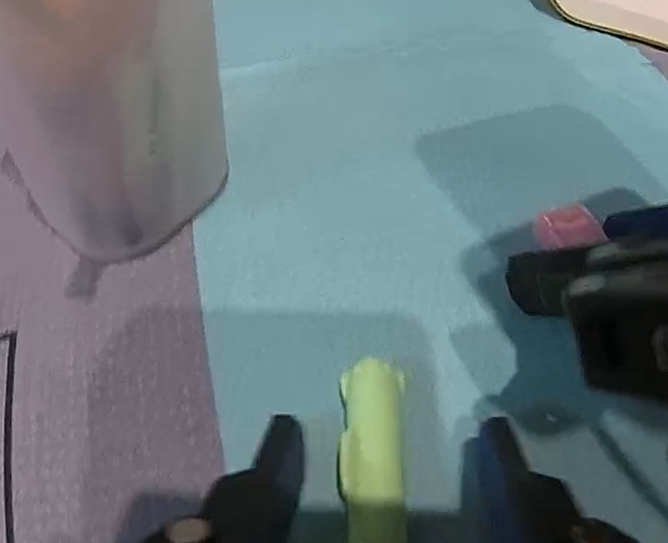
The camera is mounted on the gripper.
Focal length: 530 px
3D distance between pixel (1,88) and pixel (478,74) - 0.20 metres
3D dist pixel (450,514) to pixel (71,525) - 0.10 metres
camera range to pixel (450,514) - 0.12 metres
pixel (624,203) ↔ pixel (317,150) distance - 0.12 metres
